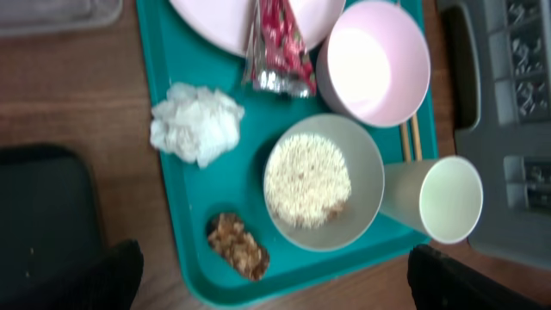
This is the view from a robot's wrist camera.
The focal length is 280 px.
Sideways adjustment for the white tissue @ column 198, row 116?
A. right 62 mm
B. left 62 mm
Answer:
B.
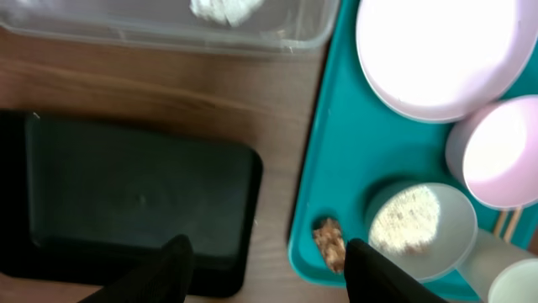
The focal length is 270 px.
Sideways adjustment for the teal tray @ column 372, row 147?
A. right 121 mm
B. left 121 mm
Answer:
A.
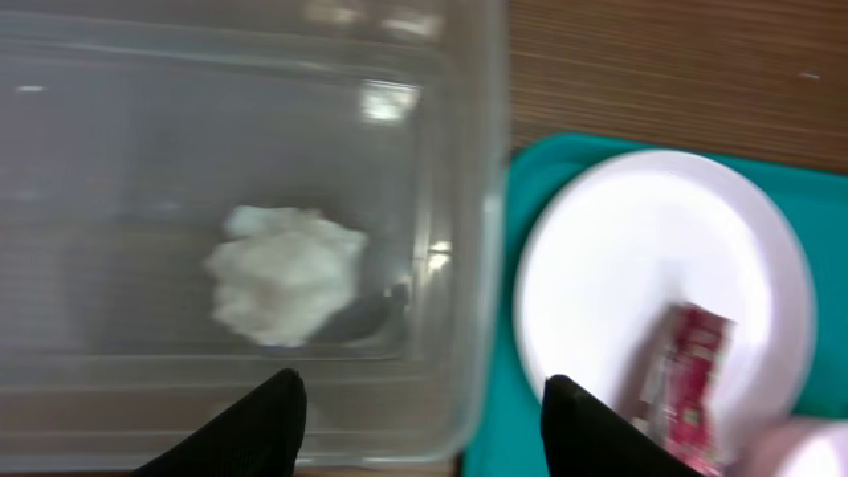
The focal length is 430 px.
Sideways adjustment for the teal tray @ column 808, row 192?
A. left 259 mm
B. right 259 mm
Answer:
B.
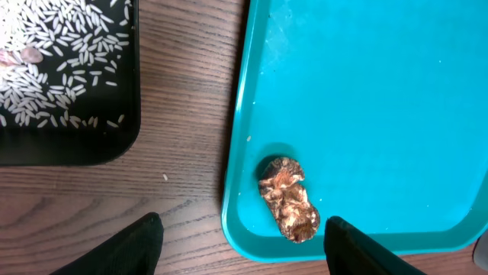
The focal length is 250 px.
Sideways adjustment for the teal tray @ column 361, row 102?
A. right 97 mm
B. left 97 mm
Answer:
A.
